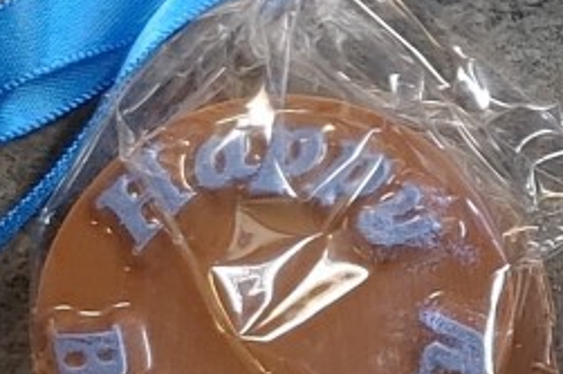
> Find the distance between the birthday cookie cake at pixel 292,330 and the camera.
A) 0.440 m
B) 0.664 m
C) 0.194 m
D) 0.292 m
D) 0.292 m
